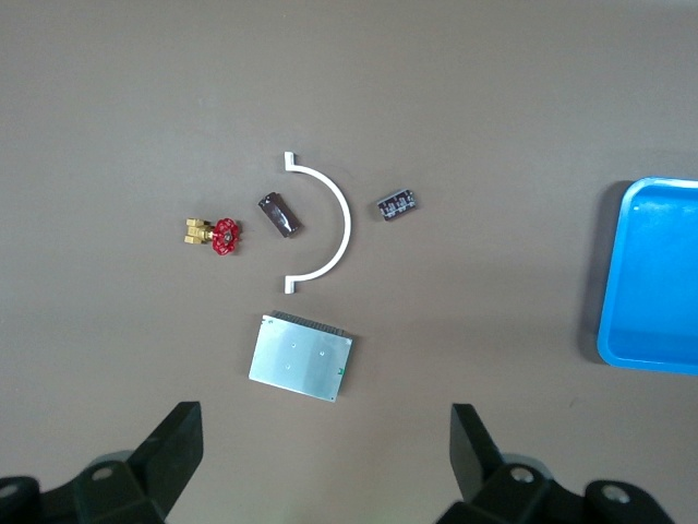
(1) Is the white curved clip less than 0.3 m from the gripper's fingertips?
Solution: No.
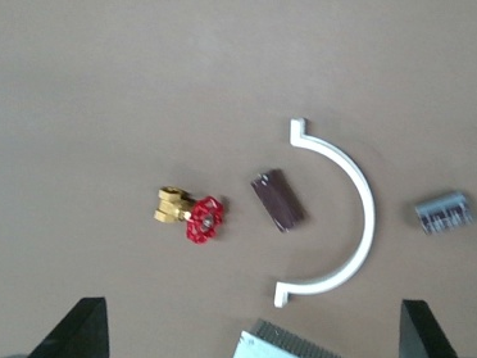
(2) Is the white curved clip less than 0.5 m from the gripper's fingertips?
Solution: Yes.
